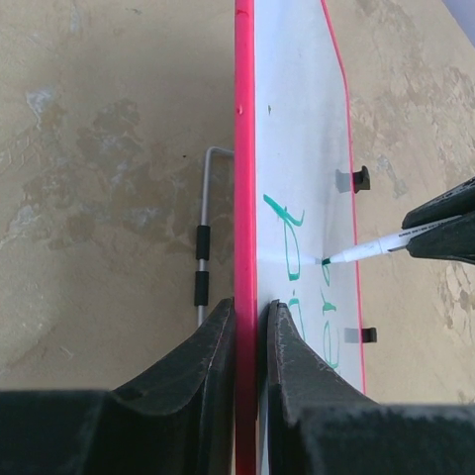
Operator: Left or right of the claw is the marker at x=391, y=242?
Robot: right
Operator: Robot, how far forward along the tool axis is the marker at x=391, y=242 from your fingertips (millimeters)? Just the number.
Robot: 70
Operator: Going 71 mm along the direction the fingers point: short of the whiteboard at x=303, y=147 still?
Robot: Yes.
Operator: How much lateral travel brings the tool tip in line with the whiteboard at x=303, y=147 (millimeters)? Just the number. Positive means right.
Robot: +22
